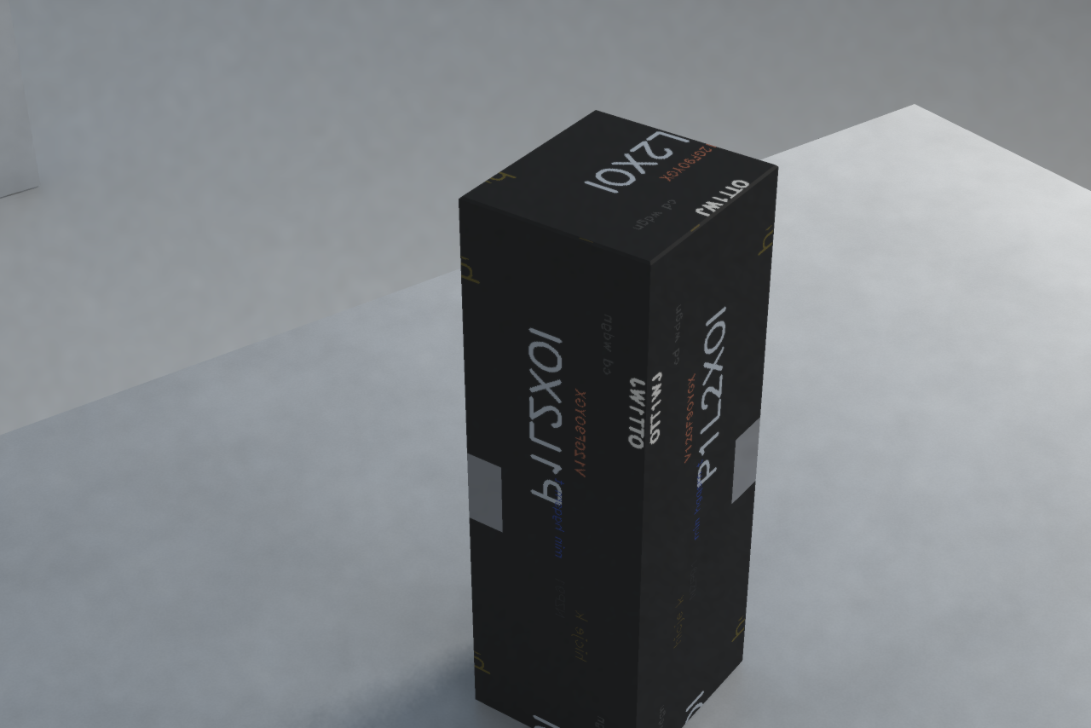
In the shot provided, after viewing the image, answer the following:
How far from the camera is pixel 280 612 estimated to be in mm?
717

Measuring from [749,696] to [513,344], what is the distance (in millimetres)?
182

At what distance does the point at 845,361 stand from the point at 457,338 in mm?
180

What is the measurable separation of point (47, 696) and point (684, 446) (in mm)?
260

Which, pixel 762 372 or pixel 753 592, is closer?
pixel 762 372

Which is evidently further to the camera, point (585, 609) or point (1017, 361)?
point (1017, 361)

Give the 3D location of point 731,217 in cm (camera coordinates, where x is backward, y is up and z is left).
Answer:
(-56.3, 4.4, -5.6)

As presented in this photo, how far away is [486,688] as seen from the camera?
2.196ft

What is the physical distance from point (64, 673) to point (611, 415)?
0.827 feet

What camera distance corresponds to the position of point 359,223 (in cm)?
240.0

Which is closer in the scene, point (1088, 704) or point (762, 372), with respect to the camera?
point (762, 372)

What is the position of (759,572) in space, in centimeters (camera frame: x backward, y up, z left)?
(-73.6, -8.2, -8.4)

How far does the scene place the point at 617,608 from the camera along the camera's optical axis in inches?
23.88

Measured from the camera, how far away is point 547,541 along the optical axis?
612mm

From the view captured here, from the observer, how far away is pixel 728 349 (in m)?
0.592

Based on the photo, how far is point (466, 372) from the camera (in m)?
0.597

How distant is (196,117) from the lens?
2657 millimetres

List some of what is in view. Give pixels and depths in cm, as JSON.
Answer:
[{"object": "box", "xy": [613, 421], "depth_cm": 56.8}]
